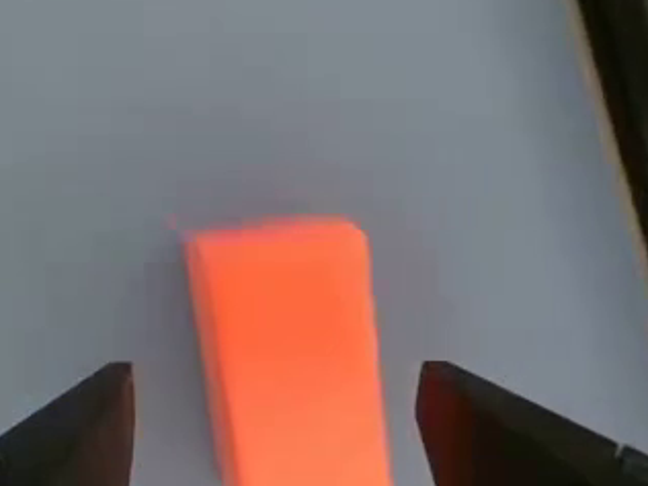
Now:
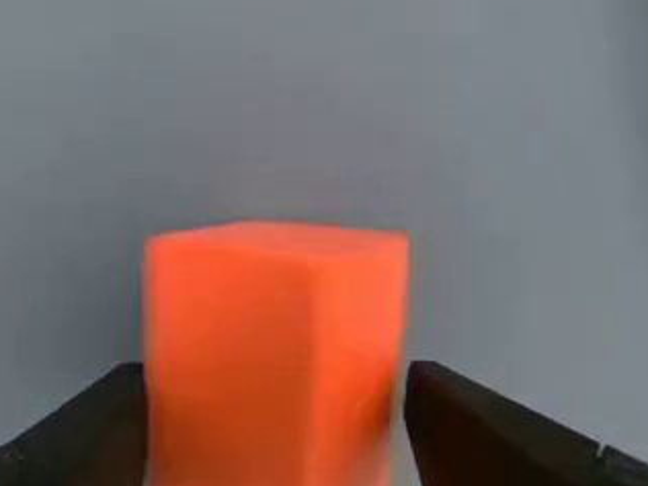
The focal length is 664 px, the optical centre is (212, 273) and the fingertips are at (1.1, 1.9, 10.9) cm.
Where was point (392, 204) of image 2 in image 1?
[349, 202]
